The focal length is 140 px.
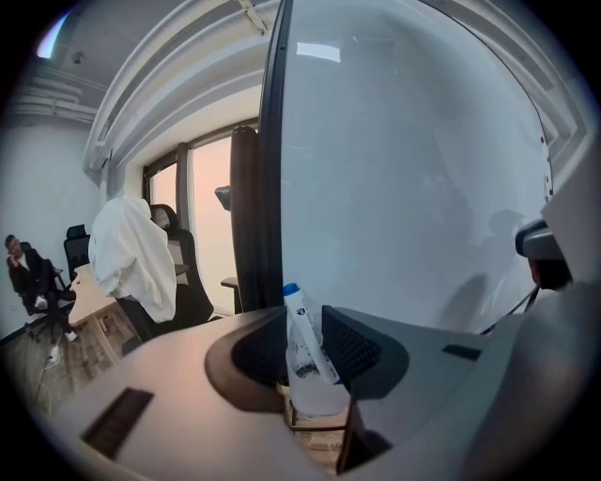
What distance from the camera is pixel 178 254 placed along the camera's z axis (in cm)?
62.5

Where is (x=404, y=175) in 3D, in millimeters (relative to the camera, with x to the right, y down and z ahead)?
(90, -57, 104)

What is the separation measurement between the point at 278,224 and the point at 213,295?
5.215 ft

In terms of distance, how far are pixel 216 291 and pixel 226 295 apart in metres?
0.131

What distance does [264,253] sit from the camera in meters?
0.114

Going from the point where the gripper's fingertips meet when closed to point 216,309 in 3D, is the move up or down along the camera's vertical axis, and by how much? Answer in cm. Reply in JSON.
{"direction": "down", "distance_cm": 65.5}

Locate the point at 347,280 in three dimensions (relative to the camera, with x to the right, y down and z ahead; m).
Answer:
(0.041, 0.039, 0.124)

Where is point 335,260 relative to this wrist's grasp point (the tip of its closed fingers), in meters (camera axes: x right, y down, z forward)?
(0.020, -0.034, 0.011)

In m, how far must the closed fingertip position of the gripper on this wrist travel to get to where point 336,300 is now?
0.031

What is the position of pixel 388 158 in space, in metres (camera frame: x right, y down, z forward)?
(0.074, -0.070, 0.102)

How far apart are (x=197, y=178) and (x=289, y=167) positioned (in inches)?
56.41

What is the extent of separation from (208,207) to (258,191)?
1294 mm

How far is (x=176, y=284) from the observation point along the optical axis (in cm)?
51.9

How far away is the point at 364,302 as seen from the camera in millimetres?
128

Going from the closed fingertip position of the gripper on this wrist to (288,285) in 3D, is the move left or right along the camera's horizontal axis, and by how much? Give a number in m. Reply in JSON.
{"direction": "left", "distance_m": 0.021}

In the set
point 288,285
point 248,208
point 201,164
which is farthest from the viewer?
point 201,164

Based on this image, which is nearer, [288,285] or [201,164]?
[288,285]

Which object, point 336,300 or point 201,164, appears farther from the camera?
point 201,164

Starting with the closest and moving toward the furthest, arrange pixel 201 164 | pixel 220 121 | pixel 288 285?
pixel 288 285, pixel 220 121, pixel 201 164

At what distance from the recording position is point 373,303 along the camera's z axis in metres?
0.128

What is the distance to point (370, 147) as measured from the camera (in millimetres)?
102

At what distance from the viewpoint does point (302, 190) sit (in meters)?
0.111

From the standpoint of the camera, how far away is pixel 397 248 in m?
0.117

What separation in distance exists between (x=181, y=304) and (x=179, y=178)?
1.111 metres

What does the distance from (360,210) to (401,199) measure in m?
0.041

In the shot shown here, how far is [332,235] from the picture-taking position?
4.62 inches
